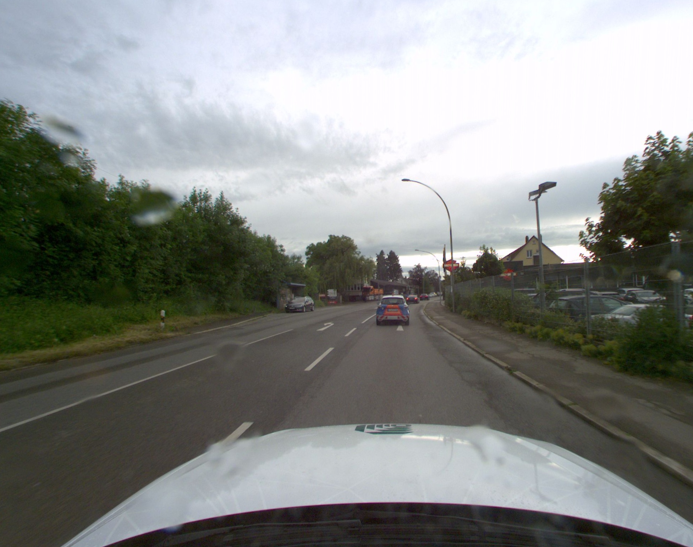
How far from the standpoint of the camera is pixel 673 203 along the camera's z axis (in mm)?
7355

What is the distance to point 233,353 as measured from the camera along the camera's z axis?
30.9 feet

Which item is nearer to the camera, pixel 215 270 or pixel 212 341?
pixel 212 341

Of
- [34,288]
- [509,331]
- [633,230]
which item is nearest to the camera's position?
[633,230]

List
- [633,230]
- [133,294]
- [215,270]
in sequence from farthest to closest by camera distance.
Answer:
1. [215,270]
2. [133,294]
3. [633,230]

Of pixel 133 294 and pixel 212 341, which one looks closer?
pixel 212 341

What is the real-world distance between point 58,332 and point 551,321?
49.6 ft

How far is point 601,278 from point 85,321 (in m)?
15.5

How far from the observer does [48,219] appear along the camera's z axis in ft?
47.1

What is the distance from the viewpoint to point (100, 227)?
1687cm

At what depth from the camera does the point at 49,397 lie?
5.84 meters

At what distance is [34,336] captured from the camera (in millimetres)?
10779

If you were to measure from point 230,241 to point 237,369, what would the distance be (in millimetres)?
19151

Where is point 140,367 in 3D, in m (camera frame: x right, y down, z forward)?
(-4.55, 2.11, 8.09)

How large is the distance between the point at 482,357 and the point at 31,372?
1013cm

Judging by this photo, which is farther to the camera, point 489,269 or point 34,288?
point 489,269

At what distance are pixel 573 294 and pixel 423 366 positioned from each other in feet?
14.7

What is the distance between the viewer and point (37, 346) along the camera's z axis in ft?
34.8

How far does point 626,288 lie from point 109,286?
60.6 ft

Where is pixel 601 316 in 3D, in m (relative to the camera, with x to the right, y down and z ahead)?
(5.97, 0.98, 7.42)

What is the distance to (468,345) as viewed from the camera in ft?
32.0

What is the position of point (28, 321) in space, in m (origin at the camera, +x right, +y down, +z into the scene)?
(-9.61, 1.49, 11.46)

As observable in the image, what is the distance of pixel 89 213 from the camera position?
15.2 m
